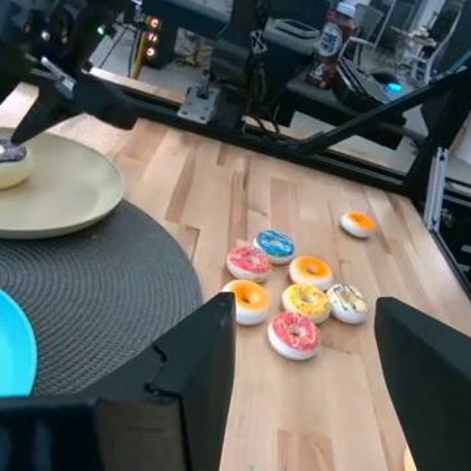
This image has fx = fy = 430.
nearer jaws the pink-frosted donut @ (247,261) vs the tiny donut @ (293,334):
the tiny donut
fingertips to the round beige plate @ (69,194) along approach axis:
33.8 centimetres
the round beige plate @ (69,194) left-right offset:
22.6 centimetres to the left
